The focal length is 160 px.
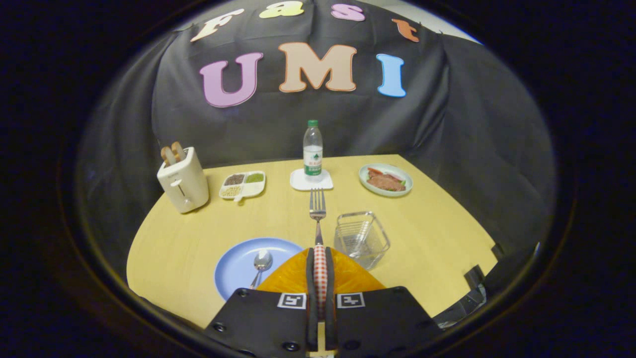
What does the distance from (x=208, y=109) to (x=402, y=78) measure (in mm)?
943

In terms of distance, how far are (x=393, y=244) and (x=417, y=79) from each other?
2.961 feet

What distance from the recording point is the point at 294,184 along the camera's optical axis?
0.529 metres

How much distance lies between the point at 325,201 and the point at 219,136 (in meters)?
0.600

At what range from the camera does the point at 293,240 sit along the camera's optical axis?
0.335 meters

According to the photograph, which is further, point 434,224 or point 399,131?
point 399,131

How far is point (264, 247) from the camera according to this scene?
0.300 m

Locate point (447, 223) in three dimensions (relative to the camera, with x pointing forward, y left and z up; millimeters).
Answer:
(361, -371, -130)

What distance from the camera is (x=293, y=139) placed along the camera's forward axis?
70.7cm

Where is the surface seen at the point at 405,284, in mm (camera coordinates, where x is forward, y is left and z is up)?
(223, -161, -217)

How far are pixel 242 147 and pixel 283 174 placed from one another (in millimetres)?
283

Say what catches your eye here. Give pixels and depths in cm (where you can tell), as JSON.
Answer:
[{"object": "blue plate", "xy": [238, 266], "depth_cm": 25.5}, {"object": "bench", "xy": [173, 248]}, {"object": "toaster", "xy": [183, 183], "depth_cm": 32.4}, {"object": "spoon", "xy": [260, 266], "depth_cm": 25.6}, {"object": "wire cutlery holder", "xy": [361, 239]}, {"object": "divided dish", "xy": [243, 185], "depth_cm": 48.9}]

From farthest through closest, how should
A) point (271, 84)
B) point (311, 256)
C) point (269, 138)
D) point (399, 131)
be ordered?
1. point (399, 131)
2. point (269, 138)
3. point (271, 84)
4. point (311, 256)

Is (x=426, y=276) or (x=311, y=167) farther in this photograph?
(x=311, y=167)

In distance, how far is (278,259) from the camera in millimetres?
283

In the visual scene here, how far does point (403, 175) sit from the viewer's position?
1.797ft

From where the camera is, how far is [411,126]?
73.5cm

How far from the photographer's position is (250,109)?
57.9cm
